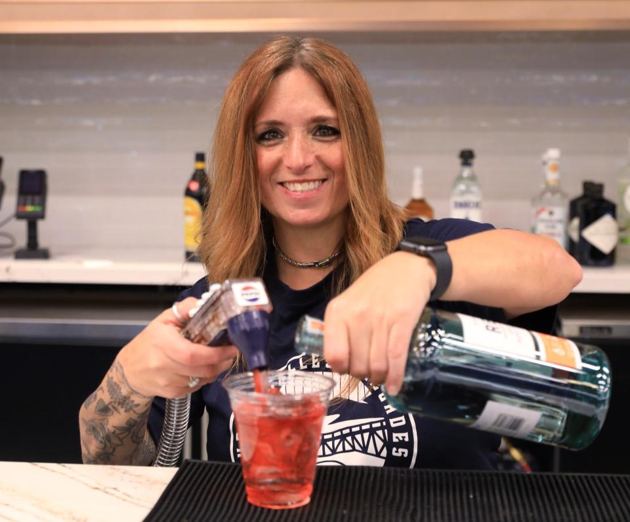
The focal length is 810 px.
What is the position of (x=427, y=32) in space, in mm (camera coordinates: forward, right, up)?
(2299, 321, 651)

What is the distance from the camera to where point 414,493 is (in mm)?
836

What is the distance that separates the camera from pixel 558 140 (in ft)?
8.61

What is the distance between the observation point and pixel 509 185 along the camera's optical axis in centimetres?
265

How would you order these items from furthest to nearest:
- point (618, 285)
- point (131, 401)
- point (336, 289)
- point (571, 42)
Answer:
point (571, 42)
point (618, 285)
point (336, 289)
point (131, 401)

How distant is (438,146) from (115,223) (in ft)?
3.68

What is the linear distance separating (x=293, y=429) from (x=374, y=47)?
6.81 ft

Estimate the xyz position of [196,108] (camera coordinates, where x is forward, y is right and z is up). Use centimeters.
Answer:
(271, -40, 51)

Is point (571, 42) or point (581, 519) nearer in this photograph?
point (581, 519)

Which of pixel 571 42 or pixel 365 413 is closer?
pixel 365 413

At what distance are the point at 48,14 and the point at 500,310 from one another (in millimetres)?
1674

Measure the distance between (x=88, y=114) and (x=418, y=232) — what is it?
173 centimetres

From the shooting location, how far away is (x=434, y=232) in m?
1.29

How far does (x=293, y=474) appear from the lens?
775 mm

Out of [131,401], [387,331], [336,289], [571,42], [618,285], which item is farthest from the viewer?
[571,42]

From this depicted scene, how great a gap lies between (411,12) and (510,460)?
4.00ft

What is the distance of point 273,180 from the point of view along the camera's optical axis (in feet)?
4.39

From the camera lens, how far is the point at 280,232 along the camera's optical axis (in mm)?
1413

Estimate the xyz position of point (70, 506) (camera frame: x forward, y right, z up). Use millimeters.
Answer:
(843, -255, -256)

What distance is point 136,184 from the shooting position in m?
2.75

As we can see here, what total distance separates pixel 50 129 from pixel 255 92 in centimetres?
168

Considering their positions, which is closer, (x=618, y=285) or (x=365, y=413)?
(x=365, y=413)

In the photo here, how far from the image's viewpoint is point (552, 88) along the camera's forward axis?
261 centimetres
